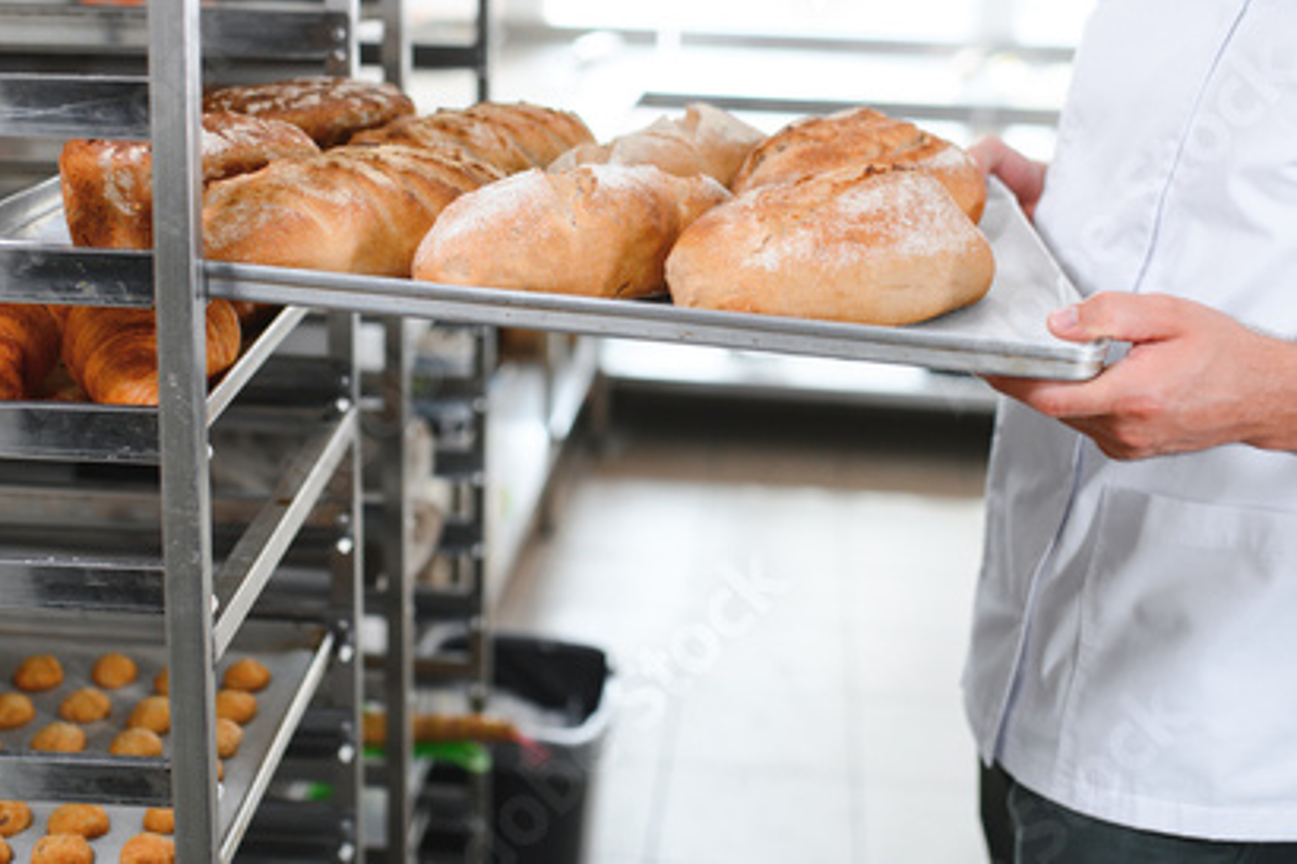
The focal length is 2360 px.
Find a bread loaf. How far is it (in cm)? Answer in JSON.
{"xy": [836, 251], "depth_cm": 120.6}
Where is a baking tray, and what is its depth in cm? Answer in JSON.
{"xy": [918, 343], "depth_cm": 114.0}
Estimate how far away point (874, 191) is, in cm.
128.1
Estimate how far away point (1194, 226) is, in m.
1.46
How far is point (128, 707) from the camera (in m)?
1.57
